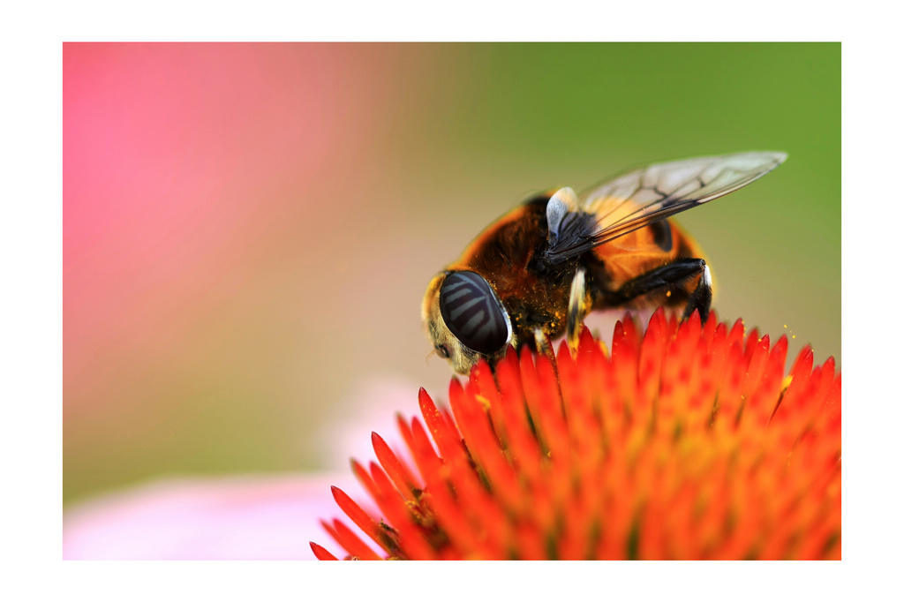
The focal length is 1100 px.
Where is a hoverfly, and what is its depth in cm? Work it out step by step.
Position in the image: (581, 258)
Opposite edges: (426, 328), (785, 157)
Apparent size = √((785 - 426)² + (328 - 157)²) = 398 px
True size ≈ 1.6 cm
Distance = focal length × true size / apparent size = 1100 × 1.6 / 398 = 4.4 cm
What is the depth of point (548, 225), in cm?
4.4
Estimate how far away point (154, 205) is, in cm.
6.7
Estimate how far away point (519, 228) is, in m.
0.04
